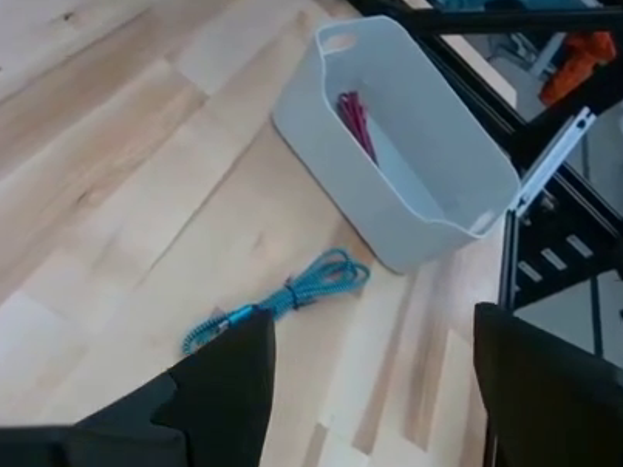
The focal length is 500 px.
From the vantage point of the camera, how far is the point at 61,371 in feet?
0.759

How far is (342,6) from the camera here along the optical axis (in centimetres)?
56.9

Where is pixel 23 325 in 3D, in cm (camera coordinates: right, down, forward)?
(-13.2, 4.2, 23.3)

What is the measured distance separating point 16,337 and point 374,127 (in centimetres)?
35.2

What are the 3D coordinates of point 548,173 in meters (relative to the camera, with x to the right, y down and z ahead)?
(0.282, -0.071, 0.586)

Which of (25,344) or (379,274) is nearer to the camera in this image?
(25,344)

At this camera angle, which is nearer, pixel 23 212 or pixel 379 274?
pixel 23 212

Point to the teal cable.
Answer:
(275, 302)

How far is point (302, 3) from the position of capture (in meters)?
0.520

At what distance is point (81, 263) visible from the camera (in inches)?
10.26

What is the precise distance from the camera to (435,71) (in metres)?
0.442

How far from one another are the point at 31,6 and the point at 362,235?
0.269 m

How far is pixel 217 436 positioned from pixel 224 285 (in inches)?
9.35

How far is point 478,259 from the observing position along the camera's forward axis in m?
0.468

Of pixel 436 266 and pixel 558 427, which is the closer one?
pixel 558 427

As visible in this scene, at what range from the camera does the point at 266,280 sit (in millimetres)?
318

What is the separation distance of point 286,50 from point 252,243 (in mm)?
223

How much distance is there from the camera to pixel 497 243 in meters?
0.502
